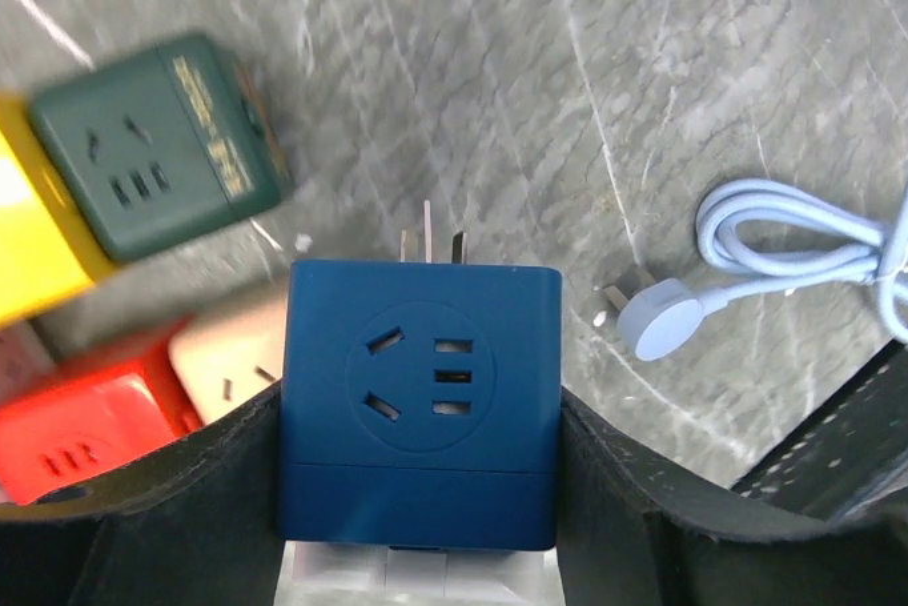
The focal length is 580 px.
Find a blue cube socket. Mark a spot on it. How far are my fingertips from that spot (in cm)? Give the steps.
Where the fingertips would meet: at (426, 390), depth ≈ 14.9 cm
Blue cube socket: at (421, 366), depth ≈ 12.0 cm
Ahead = object depth - fingertip depth = 12.0 - 14.9 = -2.9 cm
Right of the fingertips ≈ 0.0 cm
Down from the fingertips ≈ -0.8 cm
Distance = √(ahead² + right² + down²) = √((-2.9)² + 0.0² + (-0.8)²) = 3.0 cm
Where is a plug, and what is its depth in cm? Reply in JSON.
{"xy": [151, 125], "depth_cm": 16.8}
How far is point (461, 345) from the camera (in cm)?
12.2
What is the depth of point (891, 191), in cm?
29.4
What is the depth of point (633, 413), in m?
0.297
